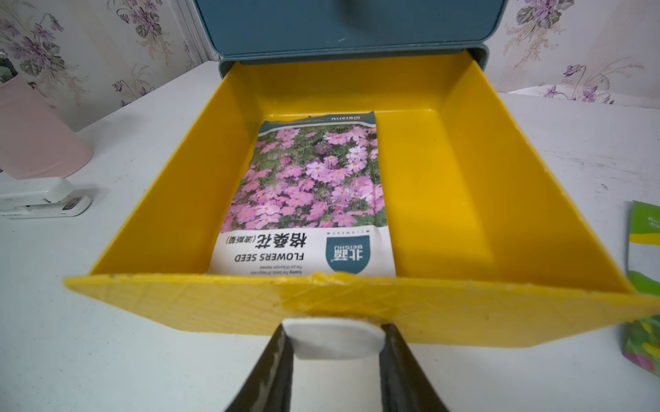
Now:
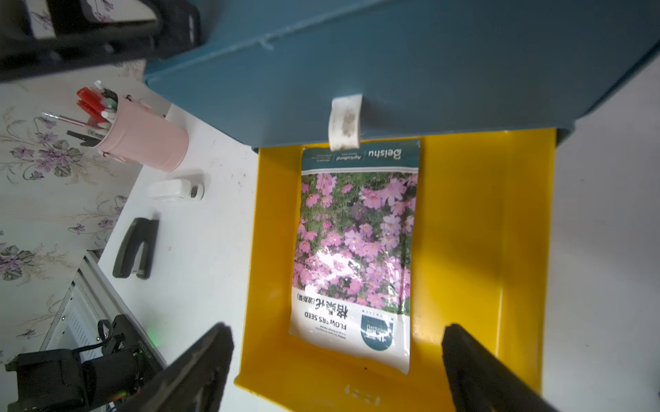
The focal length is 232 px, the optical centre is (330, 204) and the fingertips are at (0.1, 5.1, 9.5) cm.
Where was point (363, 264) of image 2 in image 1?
[328, 189]
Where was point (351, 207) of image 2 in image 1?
[315, 145]
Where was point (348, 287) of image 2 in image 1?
[307, 214]
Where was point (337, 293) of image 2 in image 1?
[292, 222]
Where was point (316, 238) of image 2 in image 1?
[269, 173]
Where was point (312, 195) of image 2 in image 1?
[270, 143]
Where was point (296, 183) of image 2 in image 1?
[249, 144]
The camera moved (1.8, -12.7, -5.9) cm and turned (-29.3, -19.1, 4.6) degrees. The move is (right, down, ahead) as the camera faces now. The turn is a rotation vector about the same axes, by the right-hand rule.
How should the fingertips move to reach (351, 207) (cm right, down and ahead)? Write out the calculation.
Match in image 1: (315, 145)
Lens distortion: small
Corrected for the turn = (315, 145) rotated by (29.3, 19.1, -4.6) degrees = (392, -25)
Shift in y = -25 - 207 = -232 px
Pixels from centre = -25 - 204 = -229 px
Depth = (focal length * move down - pixels from centre * move ahead) / shift = (232 * (-12.7) - (-229) * (-5.9)) / (-232) = (-2946.4 - 1351.1) / (-232) = -4297.5 / (-232) = 18.5 cm
Right of the camera = (x - centre x) * depth / focal length = (351 - 330) * 18.5 / 232 = 1.7 cm
Down from the camera = (y - centre y) * depth / focal length = (207 - 204) * 18.5 / 232 = 0.2 cm
From the fingertips = (right, down, depth) - fingertips = (1.7, 0.2, 18.5) - (0.1, 5.1, 9.5) = (1.6, -4.9, 9.0) cm
Would the fingertips close on that exact spot? no
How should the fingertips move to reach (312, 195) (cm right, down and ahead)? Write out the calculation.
Match in image 1: (270, 143)
Lens distortion: small
Corrected for the turn = (270, 143) rotated by (29.3, 19.1, -4.6) degrees = (332, -10)
Shift in y = -10 - 195 = -205 px
Pixels from centre = -10 - 204 = -214 px
Depth = (focal length * move down - pixels from centre * move ahead) / shift = (232 * (-12.7) - (-214) * (-5.9)) / (-205) = (-2946.4 - 1262.6) / (-205) = -4209 / (-205) = 20.5 cm
Right of the camera = (x - centre x) * depth / focal length = (312 - 330) * 20.5 / 232 = -1.6 cm
Down from the camera = (y - centre y) * depth / focal length = (195 - 204) * 20.5 / 232 = -0.8 cm
From the fingertips = (right, down, depth) - fingertips = (-1.6, -0.8, 20.5) - (0.1, 5.1, 9.5) = (-1.7, -5.9, 11.0) cm
Would the fingertips close on that exact spot? no
